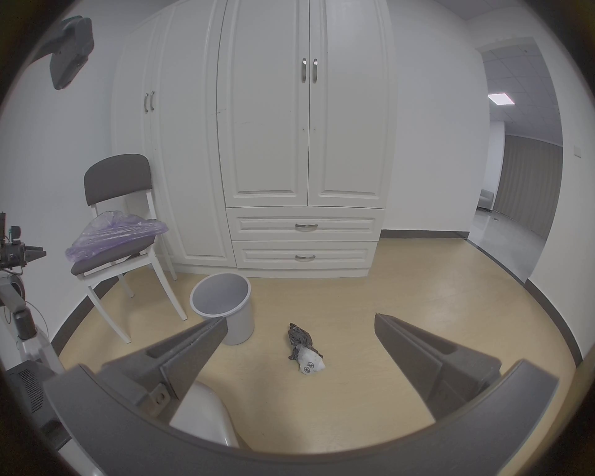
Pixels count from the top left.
Report the depth value at the surface at (x=204, y=270). [centimeters] Tell me briefly. -> Seen from the camera, the surface at (x=204, y=270) lies at a depth of 93.5 centimeters.
How far back from the lens is the surface at (x=375, y=276) in centimeters? Tell me briefly. -> The depth of the surface at (x=375, y=276) is 96.0 centimeters.
what is distance of the surface at (x=425, y=140) to the camera
[centimeters] Tell me briefly. -> The surface at (x=425, y=140) sits 100.3 centimeters from the camera.
What distance is the surface at (x=399, y=294) from the camera at in centimeters? Tell me briefly. -> Measured from the camera, the surface at (x=399, y=294) is 80.9 centimeters away.
How far is the surface at (x=192, y=192) from where the picture was taken in centimeters? Tell me briefly. -> From where the picture was taken, the surface at (x=192, y=192) is about 69.9 centimeters away.
